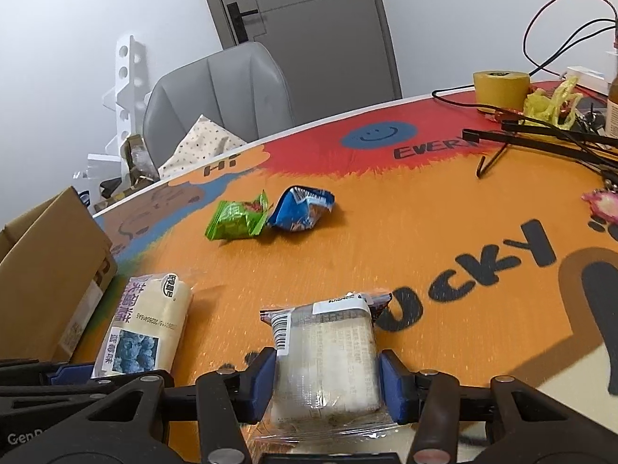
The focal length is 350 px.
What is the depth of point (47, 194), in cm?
166.9
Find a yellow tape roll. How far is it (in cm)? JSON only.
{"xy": [498, 88], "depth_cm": 36.4}
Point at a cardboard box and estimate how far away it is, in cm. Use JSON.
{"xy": [34, 317], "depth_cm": 18.8}
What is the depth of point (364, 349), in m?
0.13
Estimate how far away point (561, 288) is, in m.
0.17
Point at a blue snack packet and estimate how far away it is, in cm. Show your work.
Location: (300, 208)
Edge pixels: (296, 231), (307, 187)
Apparent size = sqrt((307 - 296)^2 + (231 - 187)^2) = 45 px
Real size ≈ 3.5 cm
Depth = focal length * real size / apparent size = 350 * 3.5 / 45 = 27.2 cm
